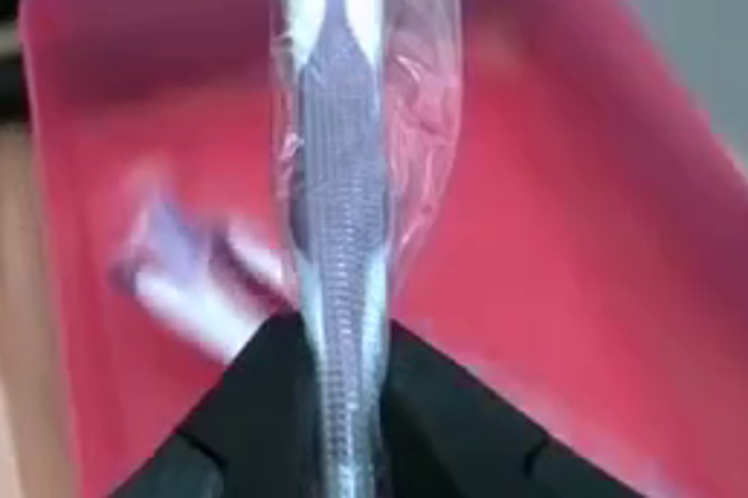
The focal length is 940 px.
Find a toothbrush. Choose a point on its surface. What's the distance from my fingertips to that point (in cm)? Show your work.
Where the fingertips would meet: at (337, 355), depth: about 10.9 cm
Toothbrush: at (334, 30), depth: about 11.7 cm
Ahead = object depth - fingertip depth = 11.7 - 10.9 = 0.8 cm
Right of the fingertips: about 0.0 cm
Down from the fingertips: about -3.9 cm
Straight-line distance = sqrt(ahead^2 + right^2 + down^2) = sqrt(0.8^2 + 0.0^2 + (-3.9)^2) = 4.0 cm
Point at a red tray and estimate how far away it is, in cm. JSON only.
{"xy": [610, 288], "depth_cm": 30.4}
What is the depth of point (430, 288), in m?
0.306
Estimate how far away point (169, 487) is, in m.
0.066
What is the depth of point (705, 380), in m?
0.282
